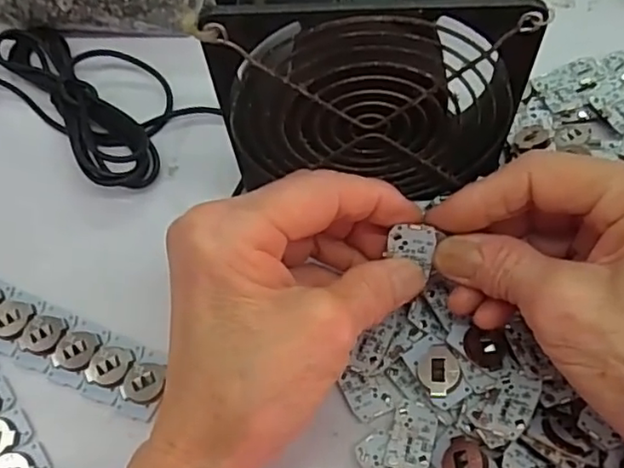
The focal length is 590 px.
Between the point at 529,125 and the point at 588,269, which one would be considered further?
the point at 529,125

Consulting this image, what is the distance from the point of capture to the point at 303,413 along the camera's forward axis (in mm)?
184

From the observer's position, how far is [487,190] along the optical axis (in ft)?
0.668

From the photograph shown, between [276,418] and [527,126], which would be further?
[527,126]

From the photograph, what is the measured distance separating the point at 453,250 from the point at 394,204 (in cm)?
2.9

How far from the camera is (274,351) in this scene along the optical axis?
17.8 centimetres

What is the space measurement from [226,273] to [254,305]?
0.013 meters

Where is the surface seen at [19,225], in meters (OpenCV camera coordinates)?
(-0.145, -0.003, 0.305)

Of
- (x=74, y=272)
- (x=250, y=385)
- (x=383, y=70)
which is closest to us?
(x=250, y=385)

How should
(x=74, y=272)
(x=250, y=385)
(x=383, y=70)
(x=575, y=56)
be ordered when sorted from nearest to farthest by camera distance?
(x=250, y=385)
(x=383, y=70)
(x=74, y=272)
(x=575, y=56)

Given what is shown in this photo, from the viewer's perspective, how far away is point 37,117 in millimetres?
341

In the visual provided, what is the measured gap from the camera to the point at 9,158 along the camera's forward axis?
1.070 ft

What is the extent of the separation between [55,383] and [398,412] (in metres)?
0.151

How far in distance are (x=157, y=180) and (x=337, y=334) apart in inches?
6.53

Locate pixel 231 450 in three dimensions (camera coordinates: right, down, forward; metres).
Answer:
(-0.024, 0.067, 0.179)

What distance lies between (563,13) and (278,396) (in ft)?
0.978

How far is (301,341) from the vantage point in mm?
179

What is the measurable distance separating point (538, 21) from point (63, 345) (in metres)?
0.231

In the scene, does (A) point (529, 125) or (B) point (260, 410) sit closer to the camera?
(B) point (260, 410)

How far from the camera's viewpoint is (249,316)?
18.0cm

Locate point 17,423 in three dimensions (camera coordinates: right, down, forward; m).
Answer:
(-0.124, 0.081, 0.254)

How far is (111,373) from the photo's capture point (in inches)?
10.27

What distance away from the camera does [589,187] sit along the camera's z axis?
0.185 metres
